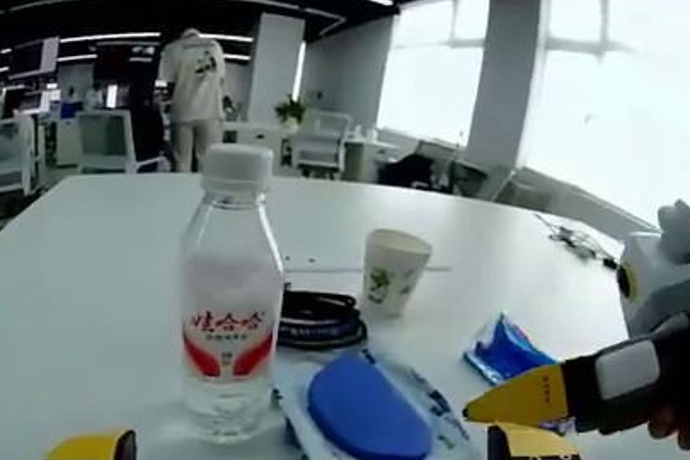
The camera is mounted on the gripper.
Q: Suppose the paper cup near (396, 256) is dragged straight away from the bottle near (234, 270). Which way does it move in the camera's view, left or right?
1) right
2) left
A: 1
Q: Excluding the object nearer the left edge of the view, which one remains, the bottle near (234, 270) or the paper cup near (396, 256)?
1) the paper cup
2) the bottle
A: 1
